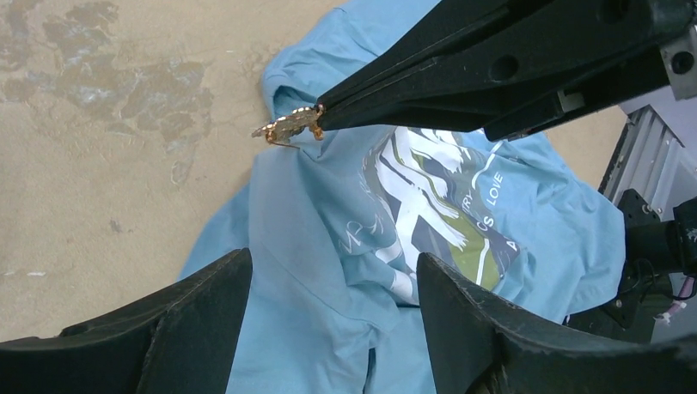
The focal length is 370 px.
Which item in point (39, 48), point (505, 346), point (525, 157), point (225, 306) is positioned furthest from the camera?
point (525, 157)

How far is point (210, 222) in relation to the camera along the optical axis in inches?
11.60

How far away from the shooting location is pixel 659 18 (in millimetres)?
90

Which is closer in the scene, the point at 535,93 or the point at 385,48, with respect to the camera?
the point at 535,93

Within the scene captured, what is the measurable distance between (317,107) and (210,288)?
0.088 meters

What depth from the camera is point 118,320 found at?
79 mm

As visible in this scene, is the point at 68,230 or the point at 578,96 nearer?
the point at 578,96

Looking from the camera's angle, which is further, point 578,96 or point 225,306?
point 578,96

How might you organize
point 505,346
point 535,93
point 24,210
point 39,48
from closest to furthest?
1. point 505,346
2. point 535,93
3. point 24,210
4. point 39,48

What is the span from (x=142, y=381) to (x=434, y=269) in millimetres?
85

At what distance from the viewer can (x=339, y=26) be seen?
1.272 feet

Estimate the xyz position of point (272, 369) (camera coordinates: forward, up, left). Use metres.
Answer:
(0.282, -0.132, 0.058)

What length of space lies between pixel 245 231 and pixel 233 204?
0.026 metres

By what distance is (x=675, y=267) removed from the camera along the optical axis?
1.396ft

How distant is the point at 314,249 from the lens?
278 millimetres

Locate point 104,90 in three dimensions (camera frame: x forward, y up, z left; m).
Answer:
(0.295, 0.085, 0.194)

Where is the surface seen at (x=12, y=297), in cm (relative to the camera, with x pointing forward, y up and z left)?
(23.8, -6.5, 21.6)

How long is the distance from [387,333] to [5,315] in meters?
0.260

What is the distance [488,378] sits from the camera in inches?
2.87

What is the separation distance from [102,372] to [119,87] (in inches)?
11.99

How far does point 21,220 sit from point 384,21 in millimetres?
385

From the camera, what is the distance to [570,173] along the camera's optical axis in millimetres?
469

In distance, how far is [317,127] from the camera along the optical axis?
0.536 ft
